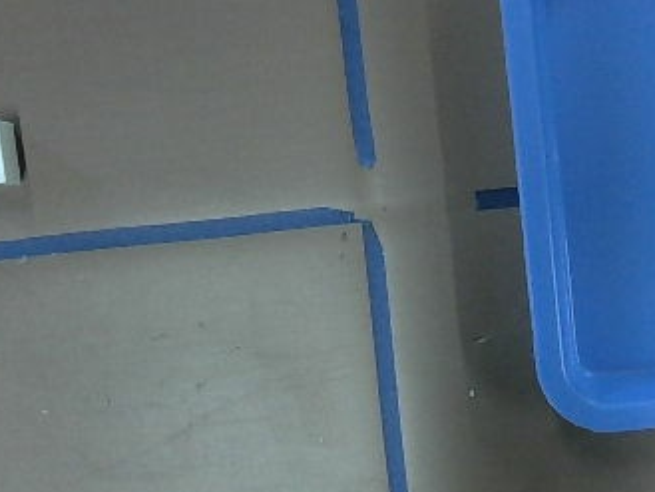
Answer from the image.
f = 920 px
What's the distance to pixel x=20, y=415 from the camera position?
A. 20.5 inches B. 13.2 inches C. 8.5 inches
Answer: A.
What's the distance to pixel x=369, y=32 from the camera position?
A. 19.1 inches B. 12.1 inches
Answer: A.
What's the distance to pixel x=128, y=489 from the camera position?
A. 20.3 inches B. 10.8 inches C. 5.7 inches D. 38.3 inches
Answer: A.
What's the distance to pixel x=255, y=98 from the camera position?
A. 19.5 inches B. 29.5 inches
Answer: A.
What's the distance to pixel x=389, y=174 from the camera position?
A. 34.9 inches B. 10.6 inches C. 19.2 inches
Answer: C.
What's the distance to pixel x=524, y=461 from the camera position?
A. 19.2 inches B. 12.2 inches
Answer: A.
